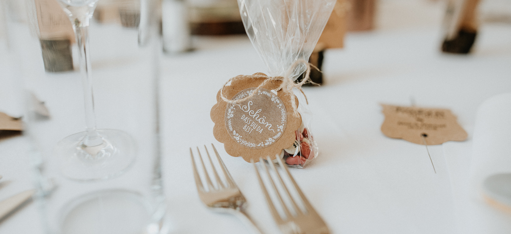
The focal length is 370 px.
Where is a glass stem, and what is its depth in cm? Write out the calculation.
Pixel: (86, 84)
Endpoints: (78, 19), (93, 145)
Span in the image = √((93 - 78)² + (145 - 19)²) = 127 px
Real span ≈ 8.7 cm
Depth = focal length · real span / span in the image = 370 · 8.7 / 127 = 25.3 cm
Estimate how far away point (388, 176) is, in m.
0.282
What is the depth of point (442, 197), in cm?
25.7
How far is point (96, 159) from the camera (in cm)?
22.3
